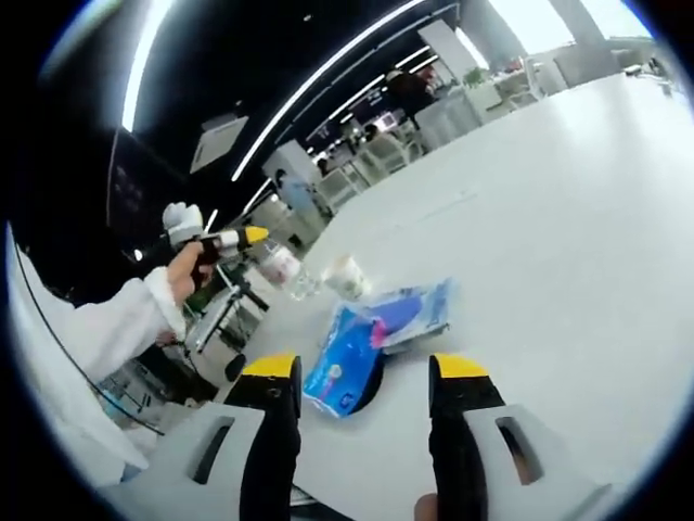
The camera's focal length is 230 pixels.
Please tell me the depth of the point at [259, 188] as seen from the camera.
around 4.90 m

Looking at this photo, is the point at [238, 135] farther from the camera than the point at [421, 382]?
yep

Estimate how far from the lens the jar at [286, 267] is.
around 0.42 m

Estimate the distance from the camera to the point at [313, 212].
around 3.88 m

Depth-wise, the point at [479, 318] or the point at [233, 149]: which comes first?
the point at [479, 318]

Estimate the distance from the camera to the point at [310, 109].
around 4.67 m

